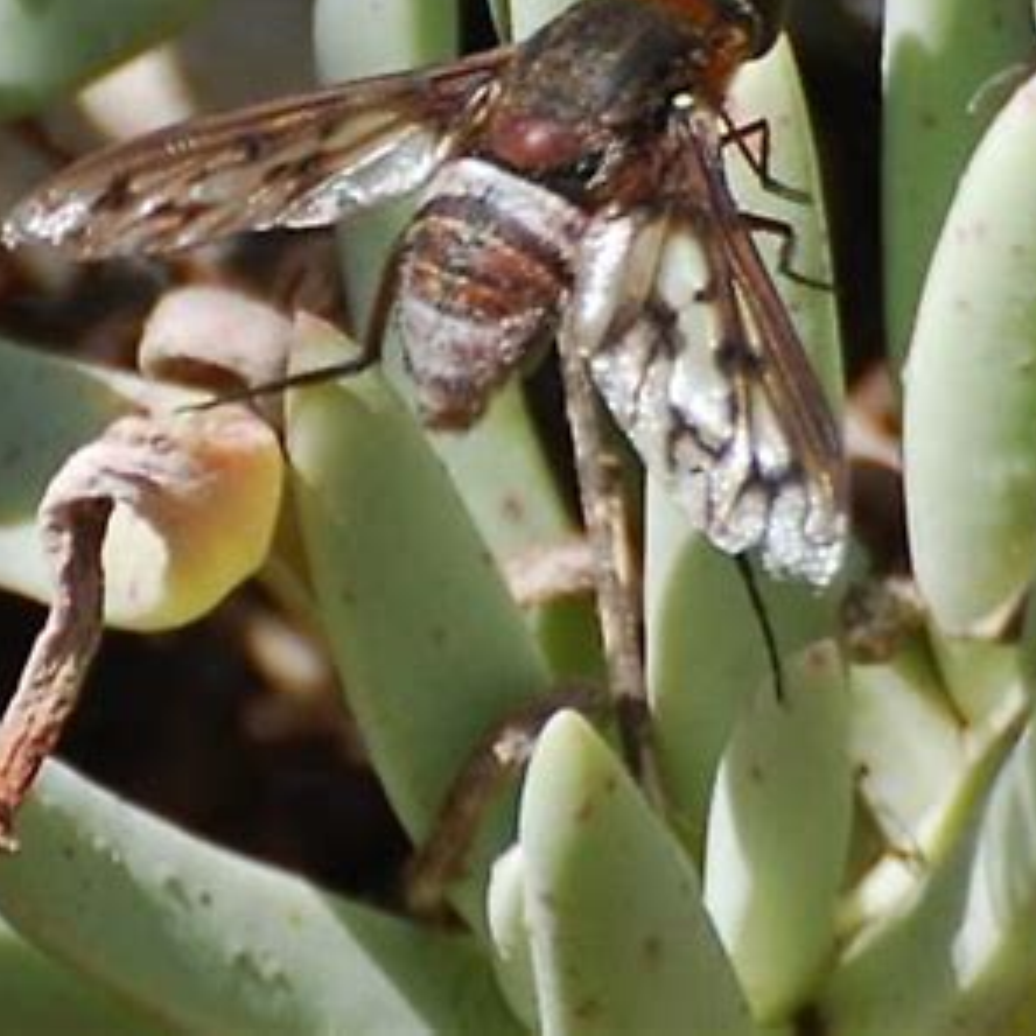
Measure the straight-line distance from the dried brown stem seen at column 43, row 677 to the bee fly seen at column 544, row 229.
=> The dried brown stem seen at column 43, row 677 and the bee fly seen at column 544, row 229 are 24 millimeters apart.
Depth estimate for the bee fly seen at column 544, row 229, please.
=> The bee fly seen at column 544, row 229 is at a depth of 143 millimeters.
